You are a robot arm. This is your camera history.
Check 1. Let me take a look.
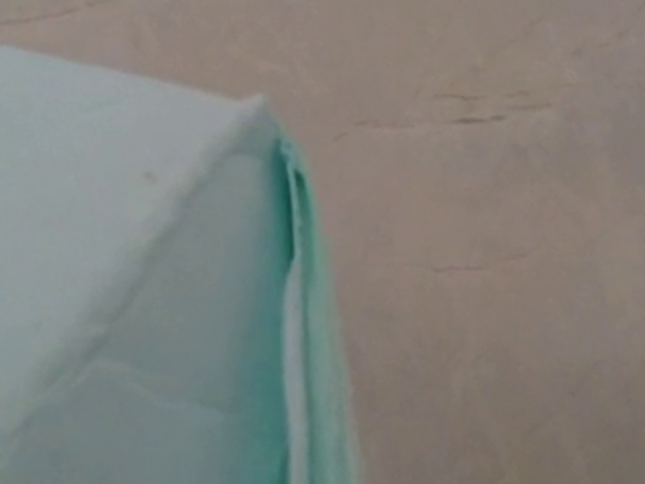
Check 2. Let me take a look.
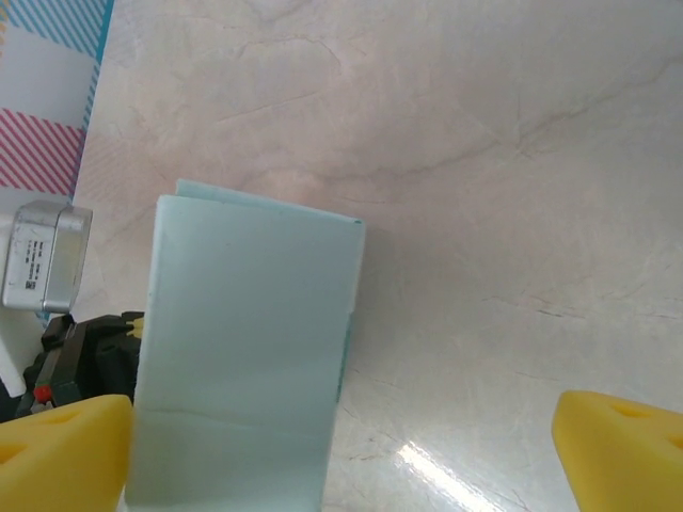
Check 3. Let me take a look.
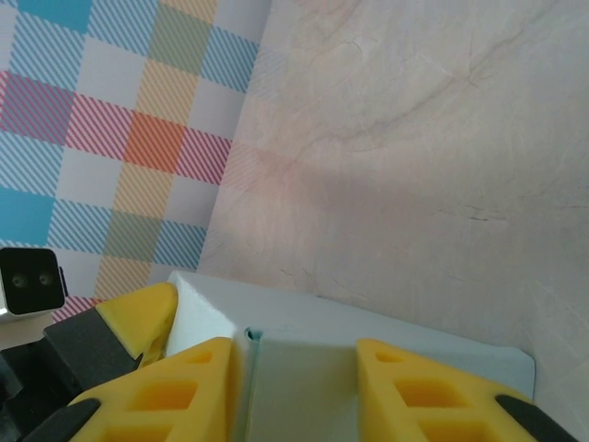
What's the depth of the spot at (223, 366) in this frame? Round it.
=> 3 inches
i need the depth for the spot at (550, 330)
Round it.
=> 5 inches
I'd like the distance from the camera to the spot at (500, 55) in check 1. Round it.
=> 6 inches
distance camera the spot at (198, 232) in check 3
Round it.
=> 27 inches
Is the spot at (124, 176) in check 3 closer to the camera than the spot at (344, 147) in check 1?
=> No
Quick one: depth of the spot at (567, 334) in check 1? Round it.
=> 5 inches
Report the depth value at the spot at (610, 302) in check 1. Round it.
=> 5 inches
